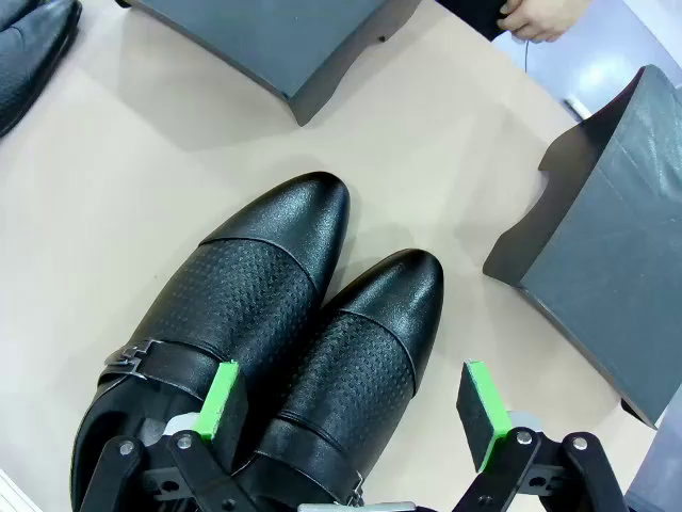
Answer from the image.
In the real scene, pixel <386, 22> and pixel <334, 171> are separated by 12.2 cm, point to point.
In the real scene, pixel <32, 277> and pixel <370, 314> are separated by 25.1 cm, point to point.
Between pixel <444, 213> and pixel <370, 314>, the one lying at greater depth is pixel <444, 213>.
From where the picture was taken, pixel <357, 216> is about 27.0 cm away.
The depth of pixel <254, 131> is 26.7 cm.
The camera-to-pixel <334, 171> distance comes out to 27.2 cm.
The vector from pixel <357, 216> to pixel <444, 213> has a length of 6.7 cm.
